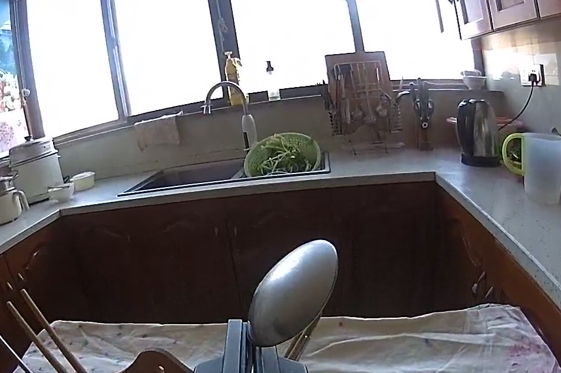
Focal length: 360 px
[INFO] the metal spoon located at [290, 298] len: 1.5 inches.
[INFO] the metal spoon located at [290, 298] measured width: 0.8 inches.
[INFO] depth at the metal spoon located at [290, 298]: 4.1 inches.
